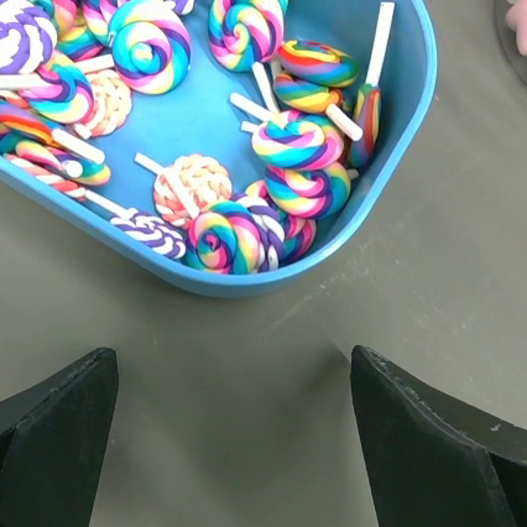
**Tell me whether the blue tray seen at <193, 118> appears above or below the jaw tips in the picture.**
above

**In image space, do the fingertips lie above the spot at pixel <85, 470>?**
yes

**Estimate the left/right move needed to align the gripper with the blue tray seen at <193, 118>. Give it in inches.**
left 0.6

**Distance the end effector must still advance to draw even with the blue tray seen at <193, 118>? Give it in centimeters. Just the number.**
9.8

